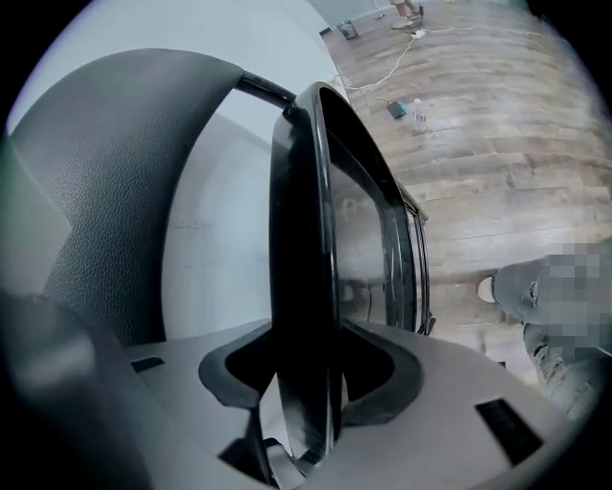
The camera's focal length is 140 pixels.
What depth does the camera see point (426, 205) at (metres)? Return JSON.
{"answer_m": 0.559}

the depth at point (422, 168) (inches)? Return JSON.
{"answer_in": 22.1}

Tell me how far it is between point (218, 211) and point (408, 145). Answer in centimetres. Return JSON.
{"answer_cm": 94.0}

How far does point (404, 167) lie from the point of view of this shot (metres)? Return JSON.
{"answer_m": 0.620}

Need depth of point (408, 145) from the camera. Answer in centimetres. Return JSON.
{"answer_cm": 59.8}

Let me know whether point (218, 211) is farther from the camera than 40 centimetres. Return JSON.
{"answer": false}

